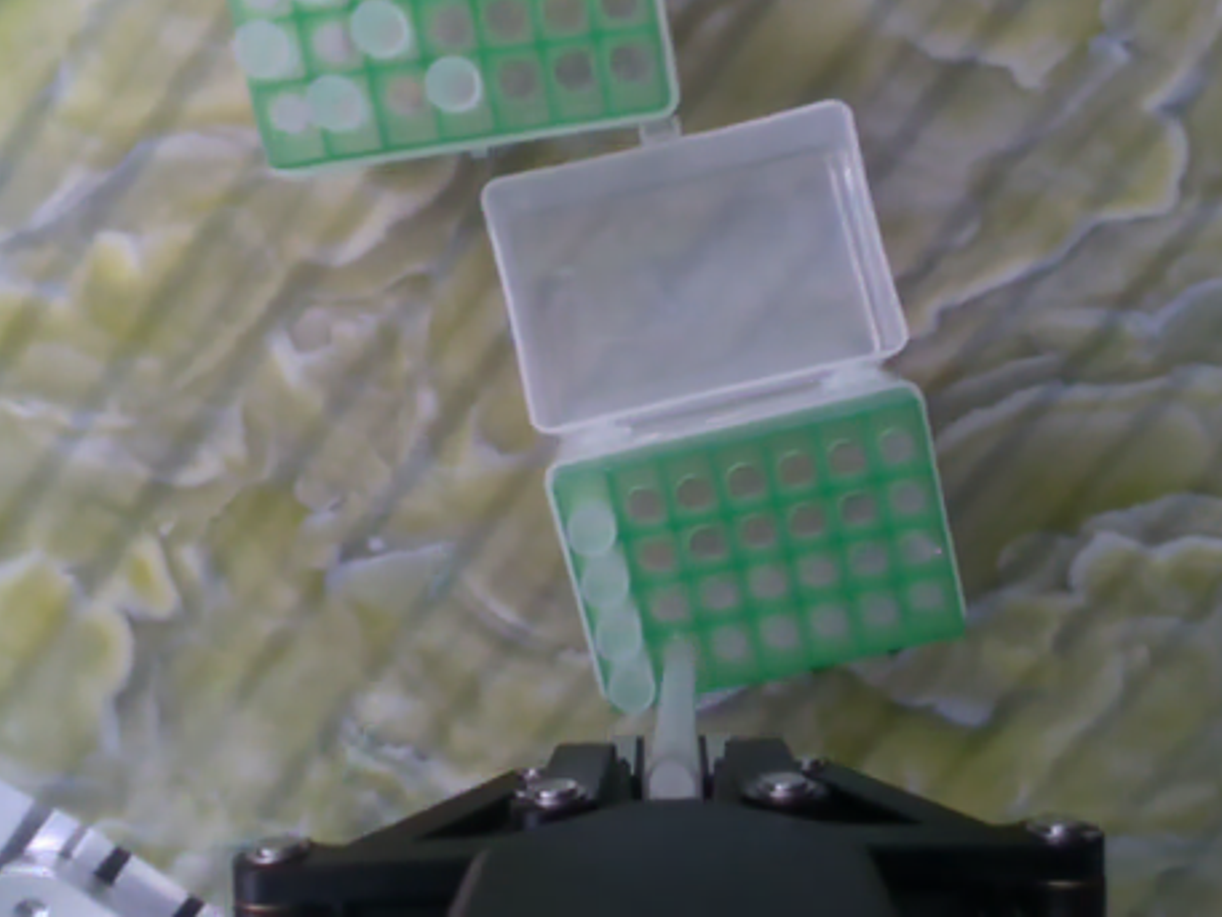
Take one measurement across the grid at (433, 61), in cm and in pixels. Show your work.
Actual size ≈ 12.3 cm
Edges: (239, 61), (672, 61)
Size in pixels = 672 − 239 = 433 px
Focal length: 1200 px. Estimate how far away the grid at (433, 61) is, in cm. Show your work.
Distance = focal length × actual size ÷ size in pixels = 1200 × 12.3 ÷ 433 = 34.1 cm
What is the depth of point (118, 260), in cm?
49.0
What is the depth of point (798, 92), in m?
0.49
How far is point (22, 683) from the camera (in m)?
0.53
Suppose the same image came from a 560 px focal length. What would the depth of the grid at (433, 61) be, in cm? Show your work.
Distance = focal length × actual size ÷ size in pixels = 560 × 12.3 ÷ 433 = 15.9 cm
